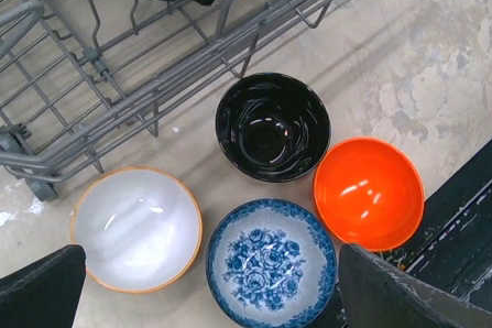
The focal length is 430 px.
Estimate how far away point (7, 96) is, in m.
0.44
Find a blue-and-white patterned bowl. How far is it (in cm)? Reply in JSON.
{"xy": [271, 264], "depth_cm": 42.7}
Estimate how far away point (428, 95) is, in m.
0.52
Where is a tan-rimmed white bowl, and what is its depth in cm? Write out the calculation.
Position in the image: (138, 228)
Endpoints: (109, 173), (166, 284)
Size in the image = √((166 − 109)² + (284 − 173)²) = 125 px
Physical size ≈ 11.2 cm
Depth = focal length × physical size / size in the image = 430 × 11.2 / 125 = 38.5 cm
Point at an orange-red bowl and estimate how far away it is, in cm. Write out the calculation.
Position in the image: (368, 192)
Endpoints: (313, 175), (423, 211)
Size in the image = √((423 − 313)² + (211 − 175)²) = 116 px
Physical size ≈ 11.3 cm
Depth = focal length × physical size / size in the image = 430 × 11.3 / 116 = 41.9 cm
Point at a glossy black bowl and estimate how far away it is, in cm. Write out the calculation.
Position in the image: (273, 126)
Endpoints: (215, 127), (330, 127)
Size in the image = 330 − 215 = 115 px
Physical size ≈ 11.3 cm
Depth = focal length × physical size / size in the image = 430 × 11.3 / 115 = 42.3 cm
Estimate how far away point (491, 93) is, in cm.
53.3
